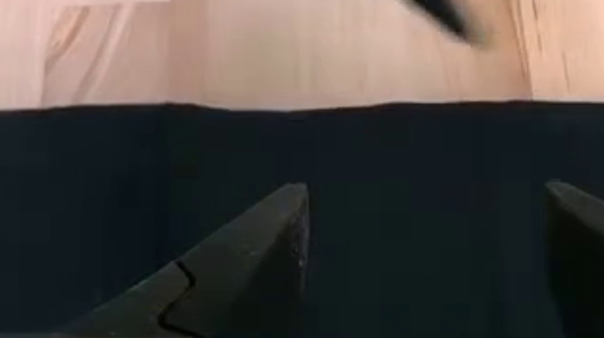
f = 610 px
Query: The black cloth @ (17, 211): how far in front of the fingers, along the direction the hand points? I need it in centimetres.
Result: 6.8
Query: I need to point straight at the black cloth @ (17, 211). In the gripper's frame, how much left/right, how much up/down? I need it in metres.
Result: left by 0.121, then down by 0.041
